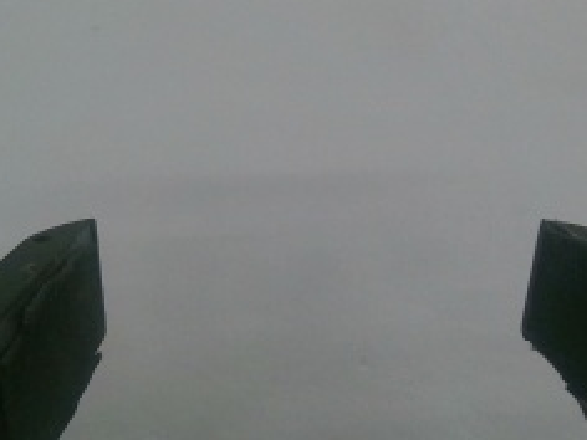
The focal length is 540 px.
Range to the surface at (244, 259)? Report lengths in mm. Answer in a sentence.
From where the picture was taken, the surface at (244, 259) is about 154 mm away.

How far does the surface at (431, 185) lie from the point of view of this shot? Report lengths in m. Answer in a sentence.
The surface at (431, 185) sits 0.175 m from the camera.

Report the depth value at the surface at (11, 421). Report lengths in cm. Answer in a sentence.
The surface at (11, 421) sits 6.3 cm from the camera.

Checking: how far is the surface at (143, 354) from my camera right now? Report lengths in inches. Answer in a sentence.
The range from the camera to the surface at (143, 354) is 5.3 in.

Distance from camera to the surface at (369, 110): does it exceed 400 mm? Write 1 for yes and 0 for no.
0

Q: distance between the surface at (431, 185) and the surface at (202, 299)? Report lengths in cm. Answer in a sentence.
In the real scene, the surface at (431, 185) and the surface at (202, 299) are separated by 8.1 cm, point to point.

